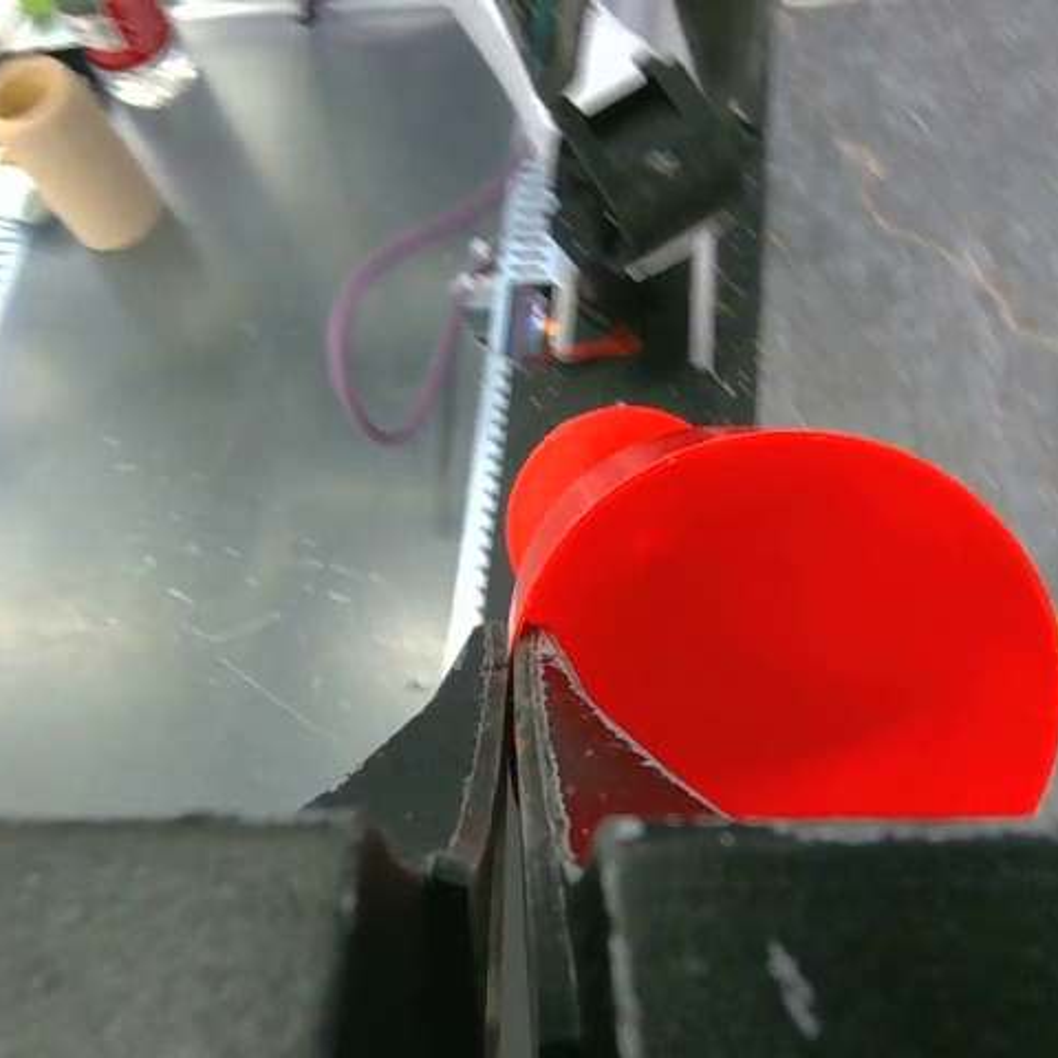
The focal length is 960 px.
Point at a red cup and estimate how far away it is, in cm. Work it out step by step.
Location: (790, 600)
Edges: (514, 612), (1052, 612)
Span in pixels = 1052 - 514 = 538 px
Actual span ≈ 7.9 cm
Depth = focal length · actual span / span in pixels = 960 · 7.9 / 538 = 14.1 cm
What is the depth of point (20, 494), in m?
0.572
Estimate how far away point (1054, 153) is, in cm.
56.3
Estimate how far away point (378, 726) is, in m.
0.487
